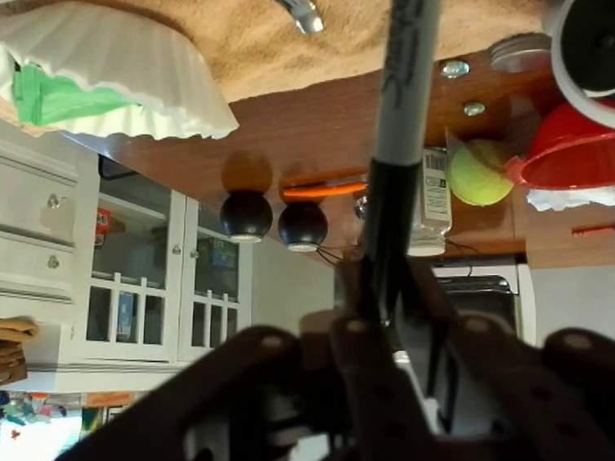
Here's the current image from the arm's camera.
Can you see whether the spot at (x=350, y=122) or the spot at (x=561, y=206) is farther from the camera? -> The spot at (x=561, y=206)
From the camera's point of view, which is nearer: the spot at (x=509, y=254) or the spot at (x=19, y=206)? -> The spot at (x=509, y=254)
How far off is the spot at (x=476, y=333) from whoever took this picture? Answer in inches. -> 4.9 inches
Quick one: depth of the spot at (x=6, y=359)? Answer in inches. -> 65.9 inches
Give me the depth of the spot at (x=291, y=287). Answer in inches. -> 117.7 inches
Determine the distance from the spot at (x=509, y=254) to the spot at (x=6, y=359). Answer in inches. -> 54.6 inches
